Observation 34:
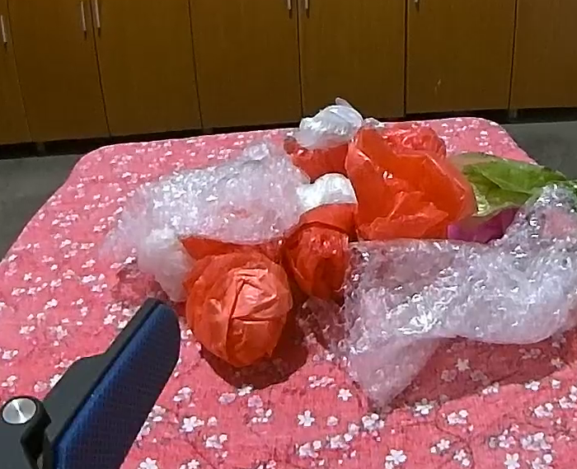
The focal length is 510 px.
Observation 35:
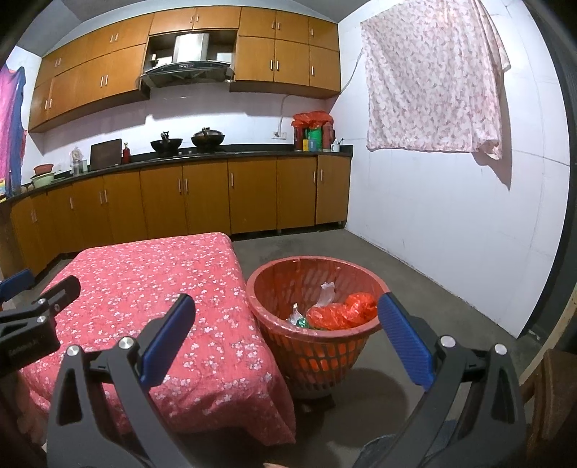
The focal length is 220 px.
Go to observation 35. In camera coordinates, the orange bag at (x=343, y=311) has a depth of 38.7 cm.
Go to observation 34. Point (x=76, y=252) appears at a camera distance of 44.3 cm.
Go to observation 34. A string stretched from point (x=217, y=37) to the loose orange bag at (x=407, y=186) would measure 155.4 cm.
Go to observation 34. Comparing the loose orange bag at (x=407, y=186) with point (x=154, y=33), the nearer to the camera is the loose orange bag at (x=407, y=186).
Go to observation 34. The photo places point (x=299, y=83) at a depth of 174.7 cm.
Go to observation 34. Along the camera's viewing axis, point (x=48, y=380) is 30.6 cm out.
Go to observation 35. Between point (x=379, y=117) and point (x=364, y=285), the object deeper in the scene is point (x=379, y=117).
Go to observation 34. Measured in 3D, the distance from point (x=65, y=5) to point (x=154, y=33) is 37.2 cm.
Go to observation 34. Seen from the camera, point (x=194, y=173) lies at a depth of 32.3 cm.
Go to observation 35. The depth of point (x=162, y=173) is 151.4 cm.
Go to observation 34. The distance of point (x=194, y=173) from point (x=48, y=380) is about 17.4 cm.
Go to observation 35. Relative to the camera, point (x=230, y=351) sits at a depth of 25.5 cm.
